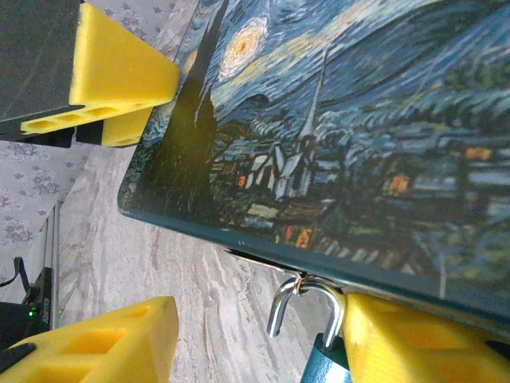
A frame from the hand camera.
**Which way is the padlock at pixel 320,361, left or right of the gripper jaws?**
right

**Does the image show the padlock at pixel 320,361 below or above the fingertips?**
below

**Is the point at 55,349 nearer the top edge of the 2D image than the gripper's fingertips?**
no

